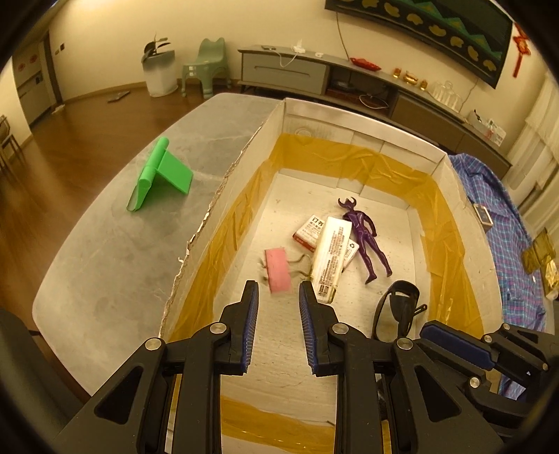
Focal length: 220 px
What's the distance to the green stand at pixel column 176, row 172 from the camera position?
about 10.6 inches
Tell me by how much the surface at column 248, row 110 is farther from the camera than the worktop at pixel column 104, row 272.
about 9.4 inches
is the surface at column 237, row 408 closer than 10 inches to the camera
yes
What distance separates the pink eraser at pixel column 278, row 269 from the camera?
about 9.0 inches
Who is nearer to the camera, the surface at column 416, row 336 or the surface at column 171, row 178?
the surface at column 416, row 336
What is the direct line distance between the pink eraser at pixel column 278, row 269 and the green stand at pixel column 176, row 172?
about 7.5 inches
farther from camera: the surface at column 418, row 196 or the surface at column 227, row 48?
the surface at column 227, row 48
